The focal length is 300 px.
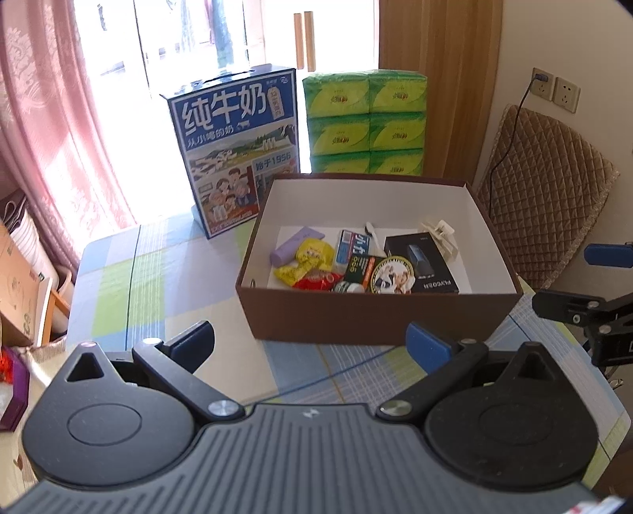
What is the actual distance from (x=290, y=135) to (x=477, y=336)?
0.467 metres

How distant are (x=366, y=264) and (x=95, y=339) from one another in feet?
1.524

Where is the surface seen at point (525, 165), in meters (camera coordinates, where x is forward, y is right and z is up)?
(0.703, 0.664, 0.267)

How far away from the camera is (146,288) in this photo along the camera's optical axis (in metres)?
0.466

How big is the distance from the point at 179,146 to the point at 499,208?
953 millimetres

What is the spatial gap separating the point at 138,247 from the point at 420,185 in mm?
566

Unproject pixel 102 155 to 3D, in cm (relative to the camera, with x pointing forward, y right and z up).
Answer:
(110.4, -100.0, 46.6)

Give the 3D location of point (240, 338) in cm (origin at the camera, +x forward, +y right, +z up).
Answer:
(40.1, -10.0, -12.4)

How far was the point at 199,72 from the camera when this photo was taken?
148.5cm

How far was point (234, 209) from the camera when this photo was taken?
547mm

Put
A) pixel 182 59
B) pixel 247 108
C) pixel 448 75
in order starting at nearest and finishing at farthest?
pixel 247 108, pixel 448 75, pixel 182 59

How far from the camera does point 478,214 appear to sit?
1.360 feet

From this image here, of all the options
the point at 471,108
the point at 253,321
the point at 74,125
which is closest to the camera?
the point at 253,321

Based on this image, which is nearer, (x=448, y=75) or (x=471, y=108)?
(x=448, y=75)

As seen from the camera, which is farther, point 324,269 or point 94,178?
point 94,178

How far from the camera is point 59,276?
3.985ft

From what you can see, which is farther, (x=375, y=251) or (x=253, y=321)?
(x=375, y=251)

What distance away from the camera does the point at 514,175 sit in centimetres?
75.3

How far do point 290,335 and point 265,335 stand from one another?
0.120ft

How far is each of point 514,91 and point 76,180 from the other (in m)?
1.896

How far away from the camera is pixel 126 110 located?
1.086 metres

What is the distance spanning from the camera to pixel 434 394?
6.4 centimetres

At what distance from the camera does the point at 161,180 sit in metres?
1.359
